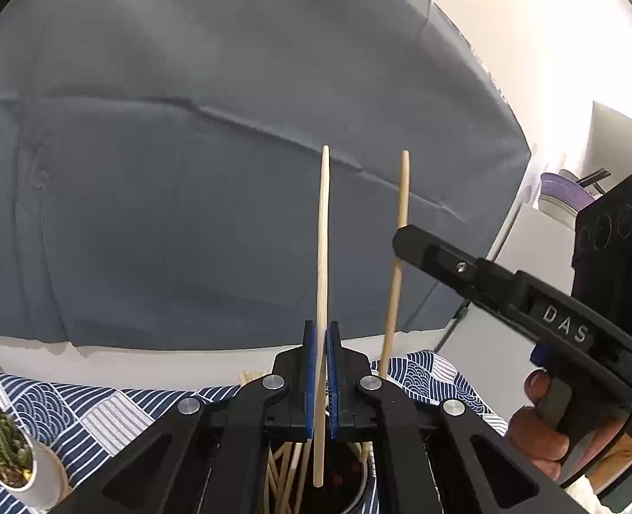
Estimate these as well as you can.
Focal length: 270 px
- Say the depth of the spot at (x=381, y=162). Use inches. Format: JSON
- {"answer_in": 13.2}
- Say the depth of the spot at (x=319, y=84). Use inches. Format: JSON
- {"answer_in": 9.6}
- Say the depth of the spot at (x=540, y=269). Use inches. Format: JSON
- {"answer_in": 23.1}
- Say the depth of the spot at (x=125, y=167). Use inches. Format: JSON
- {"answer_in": 7.7}
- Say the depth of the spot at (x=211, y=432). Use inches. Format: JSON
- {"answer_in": 2.3}
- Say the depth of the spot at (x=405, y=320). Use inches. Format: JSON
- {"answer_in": 23.6}
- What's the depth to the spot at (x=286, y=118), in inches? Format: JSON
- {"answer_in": 9.8}
